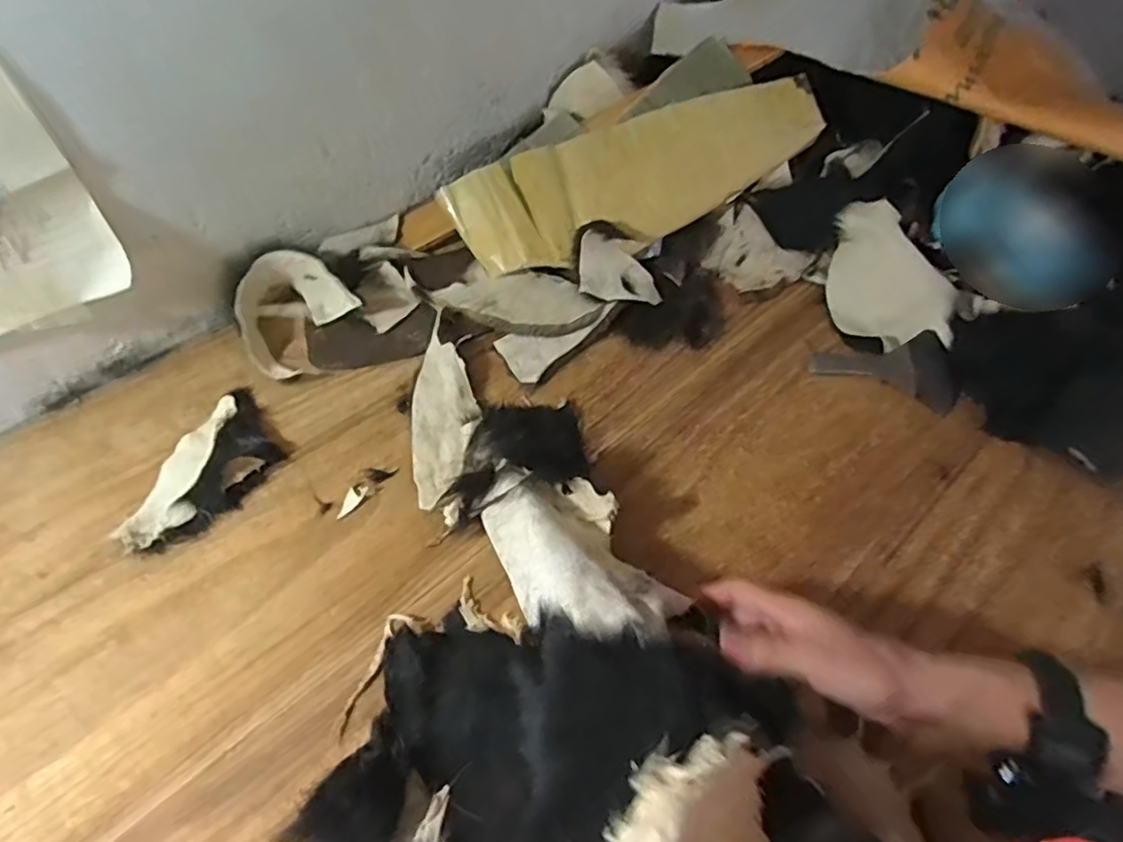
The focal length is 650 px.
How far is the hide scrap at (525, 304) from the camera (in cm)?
66.7
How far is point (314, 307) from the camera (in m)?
0.579
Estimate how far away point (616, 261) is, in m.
0.651
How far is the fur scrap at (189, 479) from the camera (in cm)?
53.6
